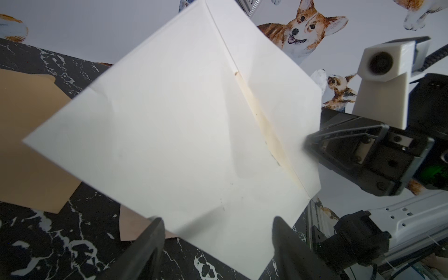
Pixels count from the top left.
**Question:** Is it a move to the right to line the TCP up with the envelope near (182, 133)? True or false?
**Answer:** False.

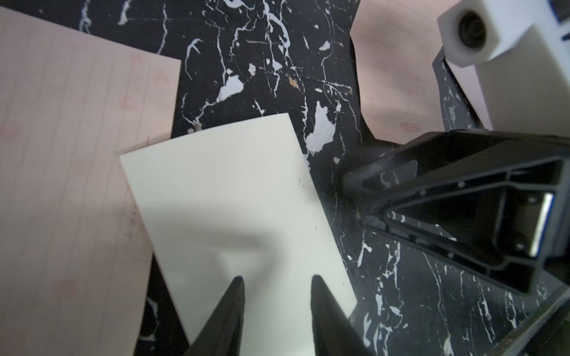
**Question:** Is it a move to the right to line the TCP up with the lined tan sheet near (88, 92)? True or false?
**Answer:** False.

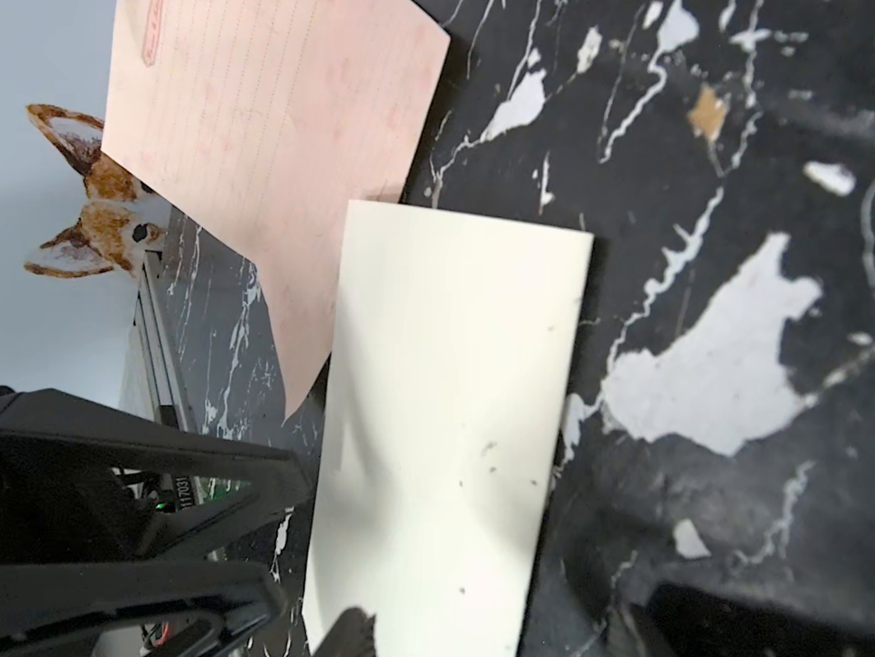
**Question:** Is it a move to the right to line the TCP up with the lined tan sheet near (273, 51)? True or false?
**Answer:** False.

